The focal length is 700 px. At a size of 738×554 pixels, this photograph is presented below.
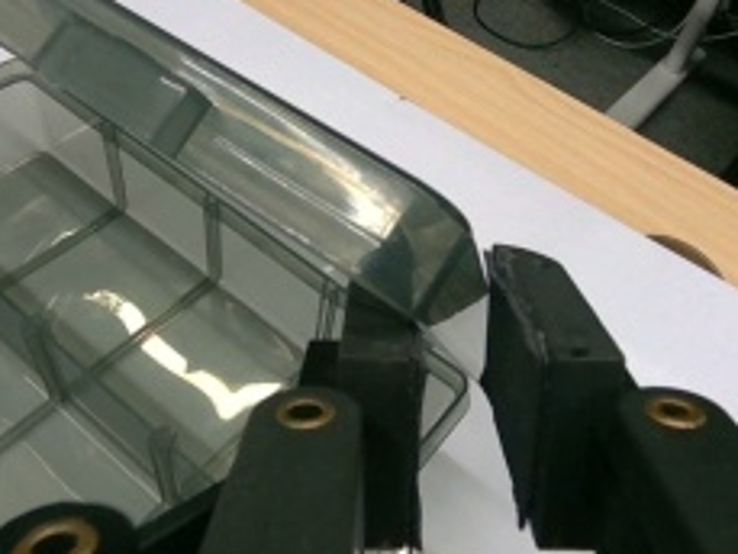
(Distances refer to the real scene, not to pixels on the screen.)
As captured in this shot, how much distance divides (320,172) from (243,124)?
0.013 meters

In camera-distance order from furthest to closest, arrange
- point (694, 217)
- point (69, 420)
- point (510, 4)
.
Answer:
point (510, 4), point (694, 217), point (69, 420)

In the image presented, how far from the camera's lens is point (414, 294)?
0.262 feet

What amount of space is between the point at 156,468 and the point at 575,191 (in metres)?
0.237

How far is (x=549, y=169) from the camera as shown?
1.147 feet

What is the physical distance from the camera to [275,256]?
229 mm

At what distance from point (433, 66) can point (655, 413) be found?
34.7 cm

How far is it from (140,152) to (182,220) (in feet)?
0.087

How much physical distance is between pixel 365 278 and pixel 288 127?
0.067 ft

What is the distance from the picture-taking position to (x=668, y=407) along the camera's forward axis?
6.9cm

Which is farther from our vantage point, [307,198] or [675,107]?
[675,107]

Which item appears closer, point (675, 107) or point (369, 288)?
point (369, 288)

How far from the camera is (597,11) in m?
1.685

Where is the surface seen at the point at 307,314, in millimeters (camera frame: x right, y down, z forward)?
(-21, 13, 242)

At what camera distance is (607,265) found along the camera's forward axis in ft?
0.917

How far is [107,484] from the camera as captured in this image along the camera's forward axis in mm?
200

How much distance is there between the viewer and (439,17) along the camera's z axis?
157.5cm

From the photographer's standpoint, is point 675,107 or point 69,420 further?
point 675,107

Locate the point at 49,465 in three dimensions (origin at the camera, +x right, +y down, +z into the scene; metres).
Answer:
(-0.090, 0.053, 0.202)

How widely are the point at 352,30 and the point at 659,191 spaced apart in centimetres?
19.1

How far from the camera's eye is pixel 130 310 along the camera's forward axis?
9.34 inches

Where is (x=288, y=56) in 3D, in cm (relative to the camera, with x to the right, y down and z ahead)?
(-3.9, -10.8, 34.0)

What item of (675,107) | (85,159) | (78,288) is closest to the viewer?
(78,288)
